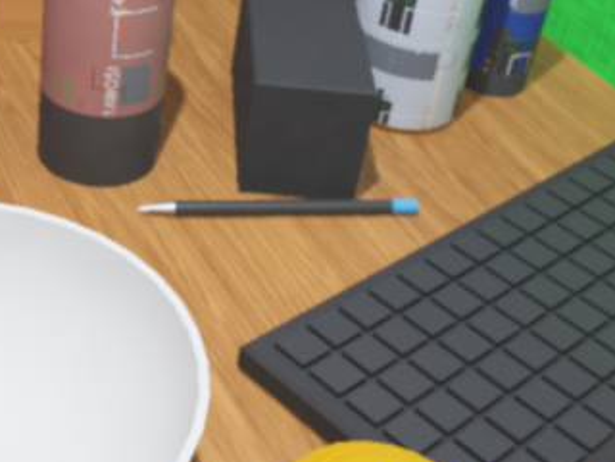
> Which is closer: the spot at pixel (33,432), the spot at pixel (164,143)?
spot at pixel (33,432)
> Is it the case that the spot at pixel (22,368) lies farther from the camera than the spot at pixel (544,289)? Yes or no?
no
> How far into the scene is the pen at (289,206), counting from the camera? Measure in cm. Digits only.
58.1
